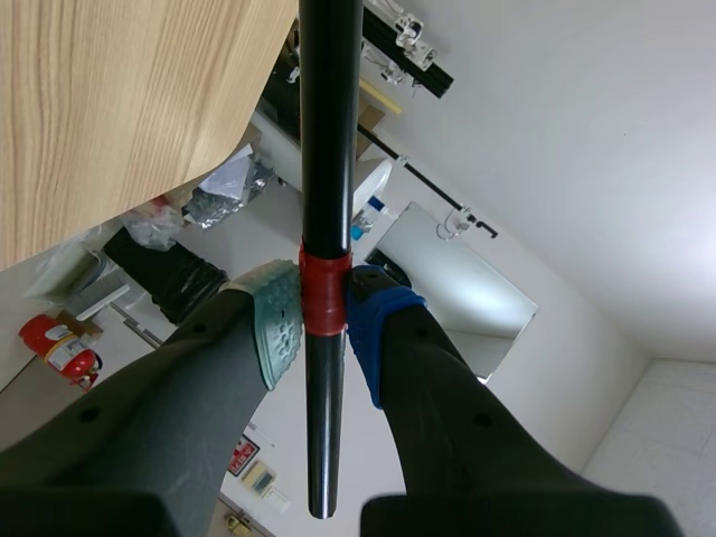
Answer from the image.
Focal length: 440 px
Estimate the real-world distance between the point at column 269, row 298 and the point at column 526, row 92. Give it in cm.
About 167.6 cm, straight-line.
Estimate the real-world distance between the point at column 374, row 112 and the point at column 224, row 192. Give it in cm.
About 91.7 cm, straight-line.
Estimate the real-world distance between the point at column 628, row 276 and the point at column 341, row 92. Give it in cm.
About 228.2 cm, straight-line.
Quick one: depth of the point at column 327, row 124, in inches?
Its depth is about 3.8 in.
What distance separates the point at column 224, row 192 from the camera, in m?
1.916 m.
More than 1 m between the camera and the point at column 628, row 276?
Yep.
